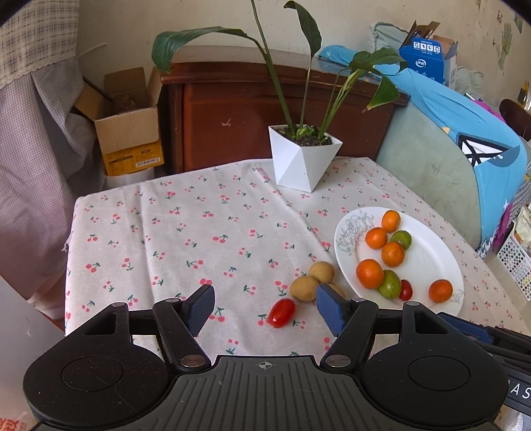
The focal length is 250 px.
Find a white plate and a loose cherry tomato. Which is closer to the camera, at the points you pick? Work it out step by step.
White plate: pixel (428, 239), depth ≈ 32.2 cm
Loose cherry tomato: pixel (281, 312), depth ≈ 21.0 cm
Depths: 21.0 < 32.2
Answer: loose cherry tomato
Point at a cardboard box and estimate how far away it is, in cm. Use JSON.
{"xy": [127, 132], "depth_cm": 38.3}
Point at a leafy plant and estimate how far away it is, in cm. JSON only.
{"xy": [303, 158], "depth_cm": 32.7}
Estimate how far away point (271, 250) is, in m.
0.283
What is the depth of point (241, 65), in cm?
27.1
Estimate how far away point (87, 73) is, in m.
0.441
